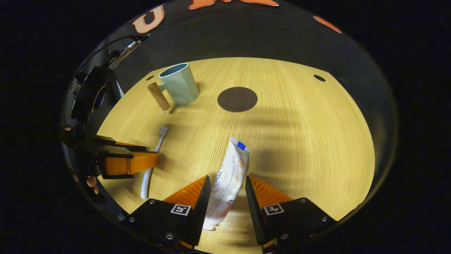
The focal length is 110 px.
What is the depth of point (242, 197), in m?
0.144
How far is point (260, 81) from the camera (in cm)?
29.4
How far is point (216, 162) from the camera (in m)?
0.185
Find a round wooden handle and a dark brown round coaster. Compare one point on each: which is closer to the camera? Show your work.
Round wooden handle: at (159, 97), depth ≈ 20.7 cm
Dark brown round coaster: at (237, 99), depth ≈ 26.0 cm
Compare the depths: 20.7 < 26.0
Closer: round wooden handle
